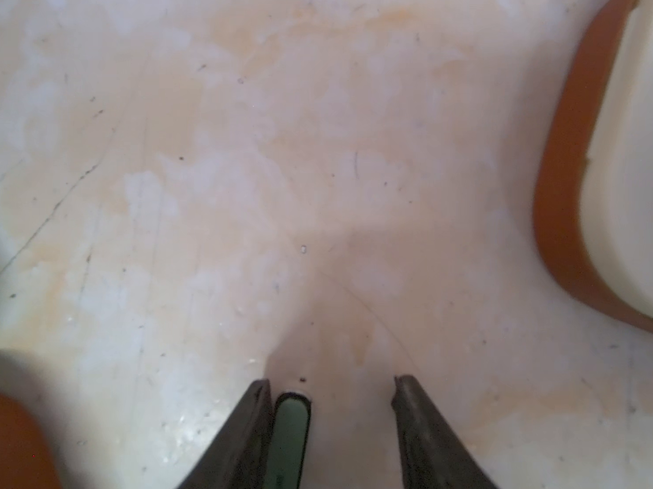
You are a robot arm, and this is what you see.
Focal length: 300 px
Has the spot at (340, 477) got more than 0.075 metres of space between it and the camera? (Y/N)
Y
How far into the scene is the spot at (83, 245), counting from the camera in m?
0.103 metres.
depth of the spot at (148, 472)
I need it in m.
0.100 metres from the camera.
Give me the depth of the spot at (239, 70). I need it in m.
Maybe 0.104 metres.
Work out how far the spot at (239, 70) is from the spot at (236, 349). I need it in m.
Somewhere around 0.091 metres.
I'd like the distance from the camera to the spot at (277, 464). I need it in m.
Its depth is about 0.097 metres.
